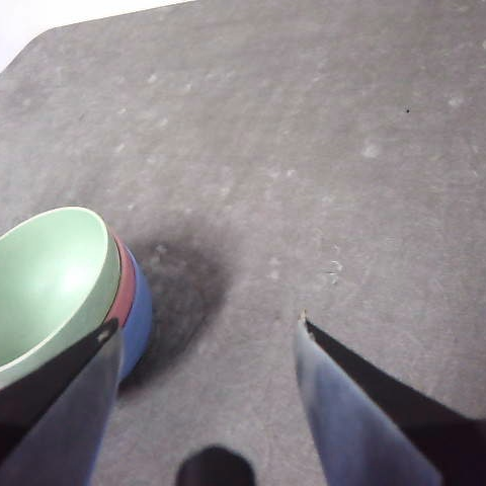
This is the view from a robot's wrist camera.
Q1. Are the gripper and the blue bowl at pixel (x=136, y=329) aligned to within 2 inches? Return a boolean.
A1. False

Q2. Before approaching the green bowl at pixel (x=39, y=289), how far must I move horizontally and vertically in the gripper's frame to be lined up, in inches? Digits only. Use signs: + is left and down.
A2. [+6.0, +4.7]

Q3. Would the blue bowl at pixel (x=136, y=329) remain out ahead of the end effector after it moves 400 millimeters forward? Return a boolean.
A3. False

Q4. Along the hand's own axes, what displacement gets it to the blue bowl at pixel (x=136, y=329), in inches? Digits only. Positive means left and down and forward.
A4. [+2.2, +4.7, +7.5]

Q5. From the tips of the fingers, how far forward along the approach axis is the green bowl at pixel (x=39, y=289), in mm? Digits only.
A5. 258

